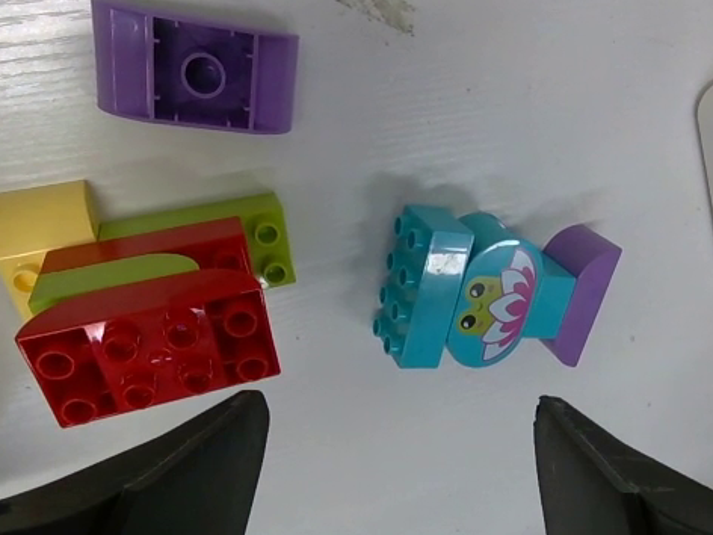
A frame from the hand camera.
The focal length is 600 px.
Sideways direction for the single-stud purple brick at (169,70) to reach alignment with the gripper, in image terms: right.
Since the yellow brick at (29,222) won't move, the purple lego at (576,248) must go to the left in the image to meet it.
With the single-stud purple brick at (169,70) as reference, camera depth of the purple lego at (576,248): farther.
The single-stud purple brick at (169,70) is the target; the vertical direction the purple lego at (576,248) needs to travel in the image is up.
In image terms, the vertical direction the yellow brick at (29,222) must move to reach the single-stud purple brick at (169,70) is up.
